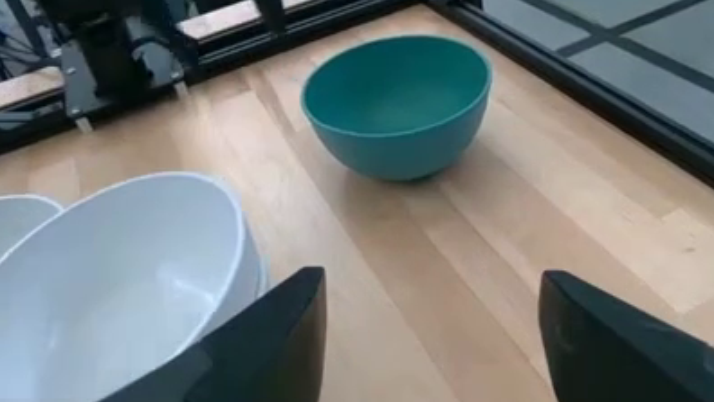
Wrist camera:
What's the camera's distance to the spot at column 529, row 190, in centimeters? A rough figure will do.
44
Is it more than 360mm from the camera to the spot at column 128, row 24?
yes
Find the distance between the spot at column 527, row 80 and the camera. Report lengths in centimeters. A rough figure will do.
55
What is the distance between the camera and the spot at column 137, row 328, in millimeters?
305
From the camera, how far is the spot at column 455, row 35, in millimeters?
645
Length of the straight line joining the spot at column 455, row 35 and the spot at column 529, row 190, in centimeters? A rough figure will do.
27
